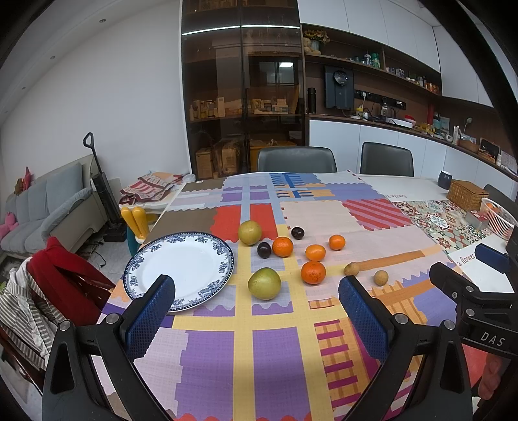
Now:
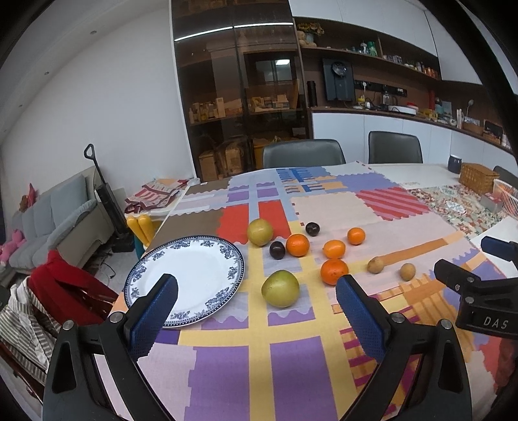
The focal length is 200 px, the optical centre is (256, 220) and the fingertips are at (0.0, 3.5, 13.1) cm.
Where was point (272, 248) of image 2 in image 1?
[259, 248]
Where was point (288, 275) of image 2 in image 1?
[272, 272]
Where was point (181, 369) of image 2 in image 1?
[174, 349]
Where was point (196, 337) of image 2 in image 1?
[188, 322]
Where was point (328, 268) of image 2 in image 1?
[307, 269]
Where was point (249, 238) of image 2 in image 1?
[239, 237]
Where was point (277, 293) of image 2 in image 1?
[261, 287]
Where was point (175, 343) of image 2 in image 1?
[169, 326]
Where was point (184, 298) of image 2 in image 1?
[180, 288]
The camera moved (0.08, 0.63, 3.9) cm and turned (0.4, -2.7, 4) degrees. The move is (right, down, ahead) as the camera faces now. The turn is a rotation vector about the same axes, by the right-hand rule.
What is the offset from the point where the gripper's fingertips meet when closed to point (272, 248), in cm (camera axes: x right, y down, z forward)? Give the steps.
Match in image 1: (259, 248)
Lens distortion: small
With the camera's turn undone = (259, 248) rotated by (-0.4, 2.7, -4) degrees = (270, 249)
Shift in x = 270 - 272 = -2 px, too small to triangulate
Depth by eye ≈ 32.7 cm
Right of the camera ≈ 2.5 cm
Down from the camera ≈ 4.7 cm
From the fingertips = (right, down, depth) - fingertips = (2.5, 4.7, 32.7) - (0.0, 3.5, 13.1) = (2.5, 1.2, 19.6) cm
Between the fingers? no
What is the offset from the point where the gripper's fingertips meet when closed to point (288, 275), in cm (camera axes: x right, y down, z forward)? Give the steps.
Match in image 1: (272, 272)
Lens distortion: small
With the camera's turn undone = (272, 272) rotated by (-0.4, 2.7, -4) degrees = (285, 272)
Shift in x = 285 - 288 = -3 px, too small to triangulate
Depth by eye ≈ 23.9 cm
Right of the camera ≈ 3.9 cm
Down from the camera ≈ 6.8 cm
From the fingertips = (right, down, depth) - fingertips = (3.9, 6.8, 23.9) - (0.0, 3.5, 13.1) = (3.9, 3.3, 10.8) cm
Between the fingers? no
